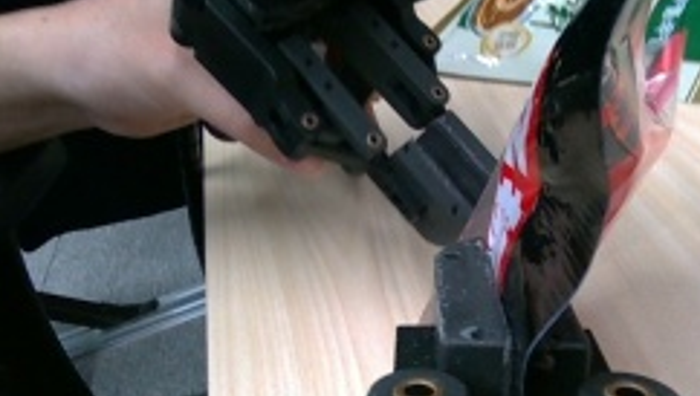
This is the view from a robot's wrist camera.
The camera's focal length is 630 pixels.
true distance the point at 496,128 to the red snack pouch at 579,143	0.236 m.
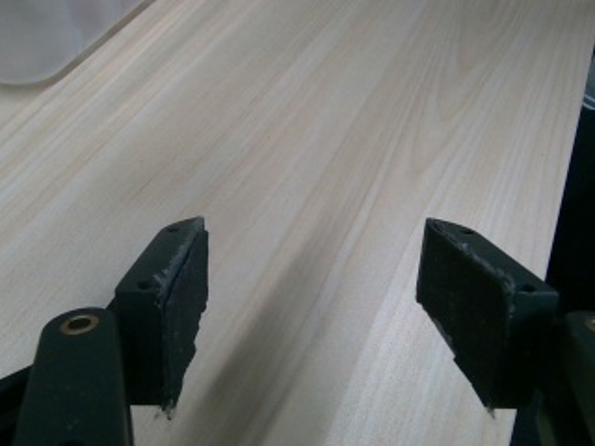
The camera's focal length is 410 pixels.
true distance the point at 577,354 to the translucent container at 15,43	0.216 m.
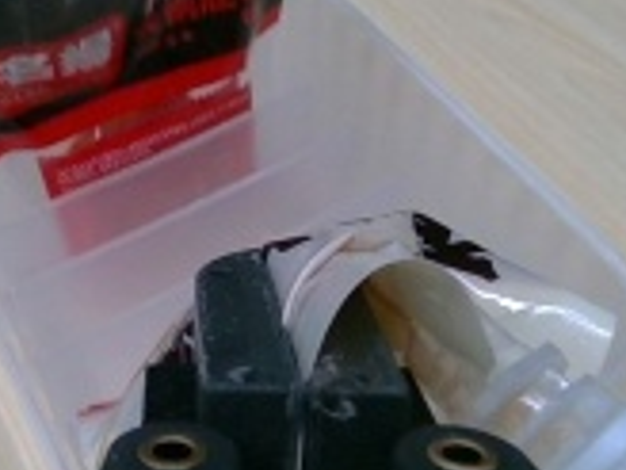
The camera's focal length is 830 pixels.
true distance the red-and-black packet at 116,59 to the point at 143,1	0.020 m.
